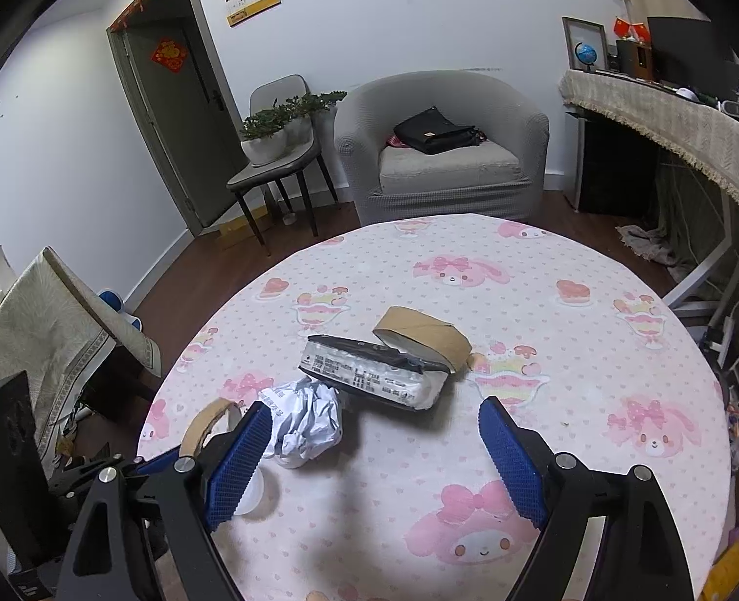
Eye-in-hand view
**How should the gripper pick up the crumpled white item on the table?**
Close the fingers gently around its middle, since it looks light and easily squashed.

**Nearer to camera: the paper ball at (306,420), or the spot at pixel (222,470)?**
spot at pixel (222,470)

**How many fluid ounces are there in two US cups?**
There are 16 US fluid ounces in two US cups.

**how far away is the spot at pixel (181,103) from the camera in this shot
I need it in centimeters.**
167.4

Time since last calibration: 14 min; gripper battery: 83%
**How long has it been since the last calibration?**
14 minutes

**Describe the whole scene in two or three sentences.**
A gripper with blue pads reaches over a round table covered in a pink and white cartoon-patterned cloth, where a wrapped packet, crumpled paper and brown cardboard-like rings are grouped together. Behind the table are a grey armchair, a chair holding potted plants, and a desk on the right. A door with a red decoration is at the upper left.

**closer one? the packet at (375,376) / the spot at pixel (540,264)**
packet at (375,376)

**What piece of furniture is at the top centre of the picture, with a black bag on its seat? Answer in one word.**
Armchair

